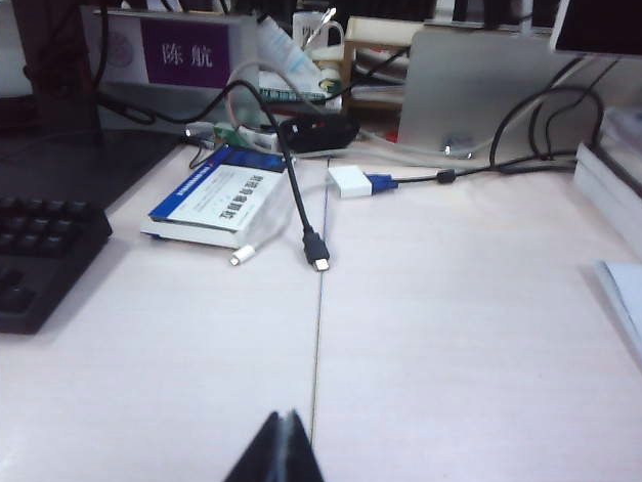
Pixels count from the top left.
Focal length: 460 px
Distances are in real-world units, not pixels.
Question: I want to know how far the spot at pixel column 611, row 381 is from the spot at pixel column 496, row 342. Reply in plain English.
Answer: The 3D distance between the spot at pixel column 611, row 381 and the spot at pixel column 496, row 342 comes to 8.0 centimetres.

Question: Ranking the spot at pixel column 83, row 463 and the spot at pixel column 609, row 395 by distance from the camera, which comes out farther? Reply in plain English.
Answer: Between the spot at pixel column 83, row 463 and the spot at pixel column 609, row 395, the object deeper in the scene is the spot at pixel column 609, row 395.

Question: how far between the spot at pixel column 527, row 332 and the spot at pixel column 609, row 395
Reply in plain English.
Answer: In the real scene, the spot at pixel column 527, row 332 and the spot at pixel column 609, row 395 are separated by 6.9 centimetres, point to point.

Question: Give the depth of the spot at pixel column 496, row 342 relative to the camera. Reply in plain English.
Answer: Measured from the camera, the spot at pixel column 496, row 342 is 35.4 centimetres away.

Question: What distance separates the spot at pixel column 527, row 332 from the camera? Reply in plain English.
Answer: From where the picture was taken, the spot at pixel column 527, row 332 is about 36.6 centimetres away.

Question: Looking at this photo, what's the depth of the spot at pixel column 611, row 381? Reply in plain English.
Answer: From the viewpoint of this photo, the spot at pixel column 611, row 381 is 32.8 centimetres away.

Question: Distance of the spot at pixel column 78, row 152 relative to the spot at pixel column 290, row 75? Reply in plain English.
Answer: The spot at pixel column 290, row 75 and the spot at pixel column 78, row 152 sit about 31.4 centimetres from each other.

